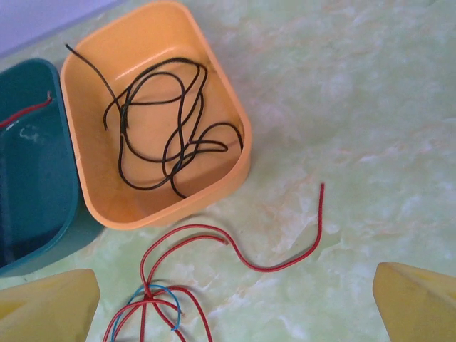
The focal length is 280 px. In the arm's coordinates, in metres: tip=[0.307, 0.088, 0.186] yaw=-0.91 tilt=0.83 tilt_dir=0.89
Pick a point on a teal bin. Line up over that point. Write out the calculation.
Teal bin: at (46, 222)
Going straight down, the gripper lands at: (283, 277)
Error right in the image ≈ -0.271 m
Error up in the image ≈ 0.067 m
Image right, in the arm's axes = (cos(yaw), sin(yaw)) = (cos(-0.91), sin(-0.91)) = (0.614, -0.790)
Image up, in the arm's axes = (-sin(yaw), cos(yaw)) = (0.790, 0.614)
Move = error right · image right + error up · image up = -0.271 · (0.614, -0.790) + 0.067 · (0.790, 0.614) = (-0.113, 0.255) m
Goal = tip + move = (0.307, 0.088) + (-0.113, 0.255) = (0.194, 0.343) m
Distance to move = √((-0.113)² + 0.255²) = 0.279 m
Lined up to begin with (within 0.02 m)? 0.279 ≥ 0.02, so no
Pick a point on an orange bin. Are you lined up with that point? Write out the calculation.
Orange bin: at (160, 31)
Going straight down, the gripper lands at: (283, 277)
Error right in the image ≈ -0.119 m
Error up in the image ≈ 0.287 m
Image right, in the arm's axes = (cos(yaw), sin(yaw)) = (cos(-0.91), sin(-0.91)) = (0.614, -0.790)
Image up, in the arm's axes = (-sin(yaw), cos(yaw)) = (0.790, 0.614)
Move = error right · image right + error up · image up = -0.119 · (0.614, -0.790) + 0.287 · (0.790, 0.614) = (0.154, 0.270) m
Goal = tip + move = (0.307, 0.088) + (0.154, 0.270) = (0.461, 0.358) m
Distance to move = √(0.154² + 0.270²) = 0.311 m
Lined up (within 0.02 m)? 0.311 ≥ 0.02, so no
